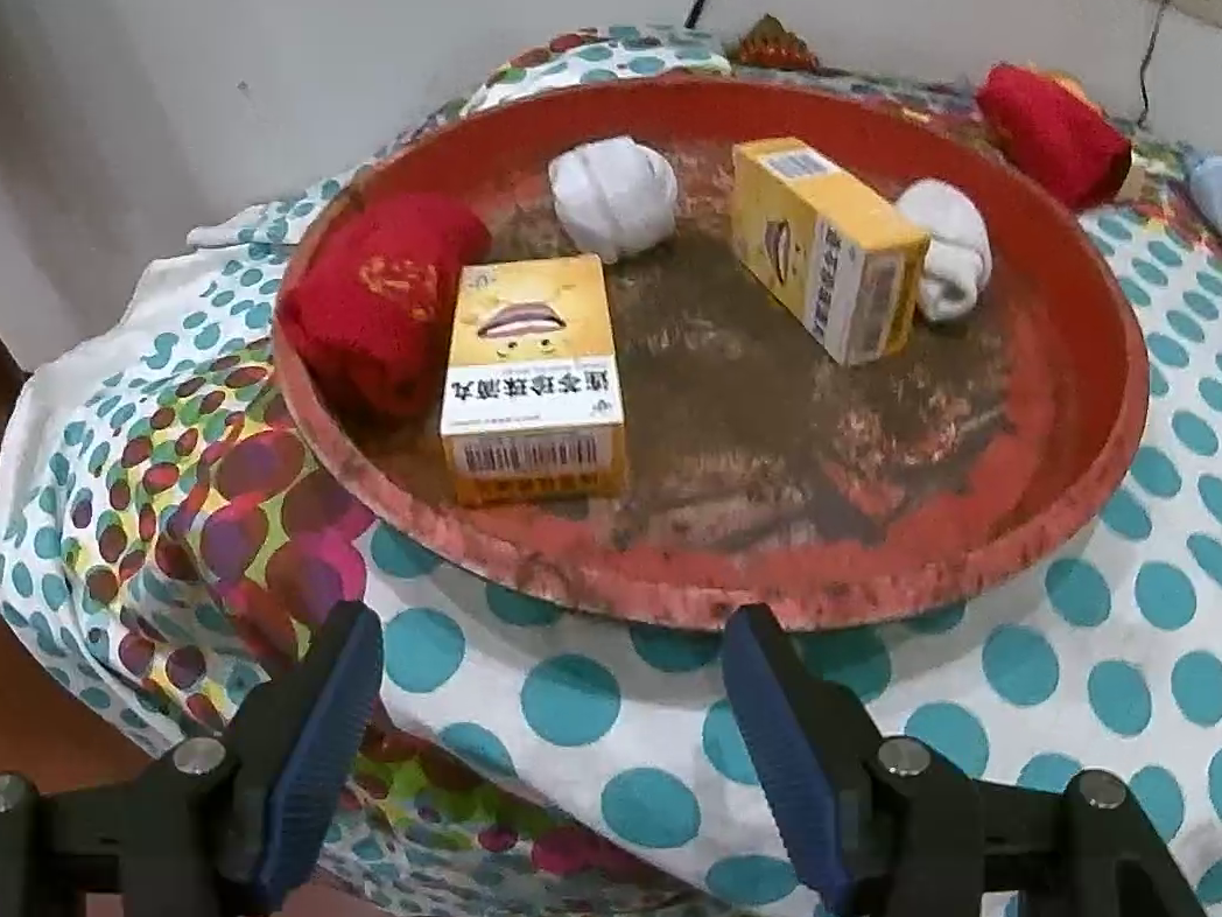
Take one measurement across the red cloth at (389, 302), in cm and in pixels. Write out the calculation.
True size: about 5.1 cm
Edges: (304, 273), (450, 323)
Size in the image = sqrt((450 - 304)^2 + (323 - 273)^2) = 154 px
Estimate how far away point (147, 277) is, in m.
0.601
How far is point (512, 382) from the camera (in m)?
0.207
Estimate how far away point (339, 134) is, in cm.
65.4
